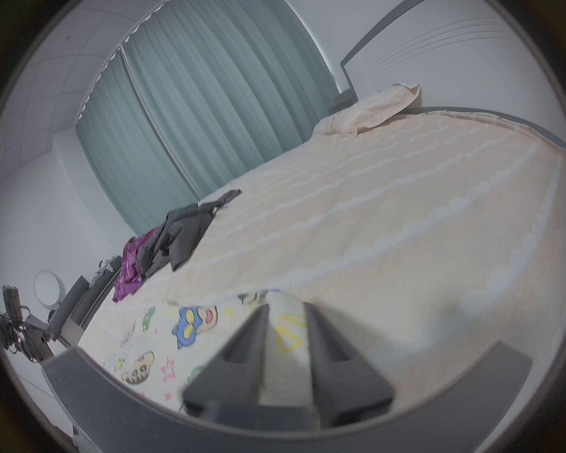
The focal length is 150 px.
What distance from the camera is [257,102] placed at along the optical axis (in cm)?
111.5

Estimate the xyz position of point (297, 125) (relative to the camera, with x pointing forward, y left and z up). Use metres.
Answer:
(1.257, -0.136, 0.934)

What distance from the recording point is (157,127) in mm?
1144

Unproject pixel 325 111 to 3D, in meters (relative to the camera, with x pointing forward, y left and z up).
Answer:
(1.204, -0.411, 1.085)

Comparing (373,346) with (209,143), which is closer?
(373,346)

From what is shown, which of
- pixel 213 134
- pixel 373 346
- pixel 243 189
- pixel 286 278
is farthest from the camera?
pixel 213 134

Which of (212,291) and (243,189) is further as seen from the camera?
(243,189)

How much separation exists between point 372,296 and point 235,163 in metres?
1.584

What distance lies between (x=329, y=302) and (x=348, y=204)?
0.126 metres

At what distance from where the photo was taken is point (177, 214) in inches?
13.90

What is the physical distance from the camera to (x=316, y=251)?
0.147 meters

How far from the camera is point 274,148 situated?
4.400ft

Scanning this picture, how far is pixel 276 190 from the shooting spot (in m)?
0.359

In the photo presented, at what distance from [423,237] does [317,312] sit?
103 millimetres

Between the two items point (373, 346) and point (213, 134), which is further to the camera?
point (213, 134)

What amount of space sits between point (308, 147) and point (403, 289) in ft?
2.541

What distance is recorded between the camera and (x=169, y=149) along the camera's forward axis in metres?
1.275

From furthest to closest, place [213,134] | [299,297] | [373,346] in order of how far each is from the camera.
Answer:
[213,134] > [299,297] > [373,346]

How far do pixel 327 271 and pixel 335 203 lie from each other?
0.346 feet

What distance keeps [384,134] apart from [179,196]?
1.947m

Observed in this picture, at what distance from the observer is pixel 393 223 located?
0.123m

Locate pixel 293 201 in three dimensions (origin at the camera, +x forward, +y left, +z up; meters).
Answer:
(0.264, -0.019, 0.044)

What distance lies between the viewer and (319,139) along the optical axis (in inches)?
28.46
